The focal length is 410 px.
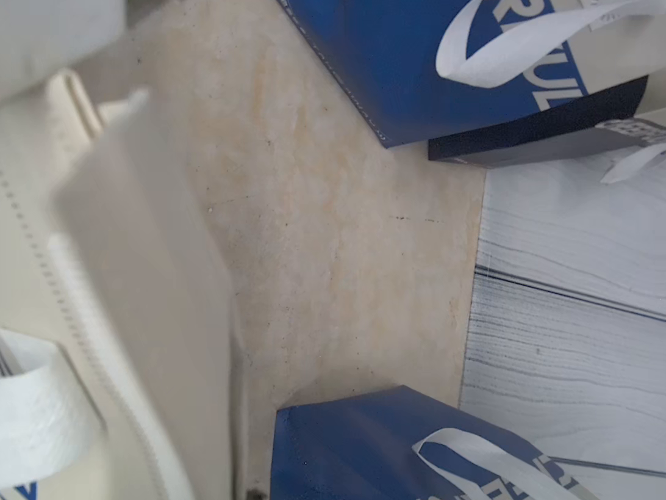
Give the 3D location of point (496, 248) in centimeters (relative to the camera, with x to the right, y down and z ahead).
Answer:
(19.4, 0.0, 57.6)

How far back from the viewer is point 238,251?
35.4cm

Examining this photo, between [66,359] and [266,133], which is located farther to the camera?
[266,133]

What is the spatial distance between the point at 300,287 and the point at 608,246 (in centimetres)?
33.0

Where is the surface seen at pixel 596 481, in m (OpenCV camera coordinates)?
(0.266, 0.228, 0.497)

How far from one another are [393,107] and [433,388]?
32.7 centimetres

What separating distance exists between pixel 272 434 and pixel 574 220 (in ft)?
1.30

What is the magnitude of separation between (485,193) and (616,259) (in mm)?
149

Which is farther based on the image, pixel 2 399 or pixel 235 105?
pixel 235 105

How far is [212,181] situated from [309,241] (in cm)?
11.5

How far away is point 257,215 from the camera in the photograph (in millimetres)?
365

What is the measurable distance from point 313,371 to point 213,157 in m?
0.22

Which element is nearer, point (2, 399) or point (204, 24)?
point (2, 399)

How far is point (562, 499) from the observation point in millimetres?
340

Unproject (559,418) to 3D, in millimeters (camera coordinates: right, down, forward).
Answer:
(243, 177, 522)

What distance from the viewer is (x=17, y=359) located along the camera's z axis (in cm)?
8.6

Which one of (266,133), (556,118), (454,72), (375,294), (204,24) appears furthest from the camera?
(375,294)

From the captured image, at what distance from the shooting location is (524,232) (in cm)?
55.8

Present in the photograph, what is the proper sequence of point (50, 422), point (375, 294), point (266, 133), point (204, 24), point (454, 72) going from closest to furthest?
point (50, 422) → point (454, 72) → point (204, 24) → point (266, 133) → point (375, 294)

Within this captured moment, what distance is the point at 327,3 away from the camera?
0.34 metres

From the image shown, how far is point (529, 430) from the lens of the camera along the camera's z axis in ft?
1.77

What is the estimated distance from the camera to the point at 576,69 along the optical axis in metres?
0.32

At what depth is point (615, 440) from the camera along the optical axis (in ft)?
1.61
